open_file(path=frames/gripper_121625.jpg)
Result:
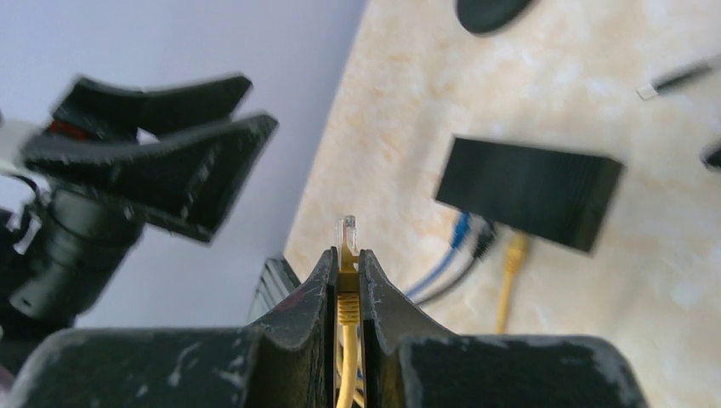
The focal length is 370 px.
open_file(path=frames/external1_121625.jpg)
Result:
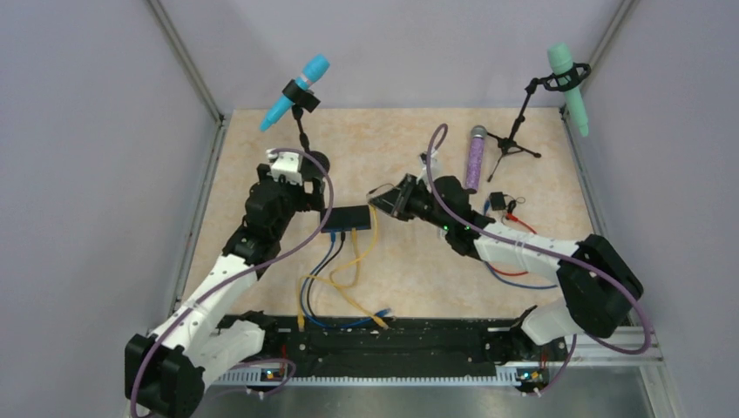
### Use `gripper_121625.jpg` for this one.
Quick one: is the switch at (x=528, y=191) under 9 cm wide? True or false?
true

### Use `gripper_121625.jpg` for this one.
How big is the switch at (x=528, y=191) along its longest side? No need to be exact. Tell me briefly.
Roughly 14 cm at its longest.

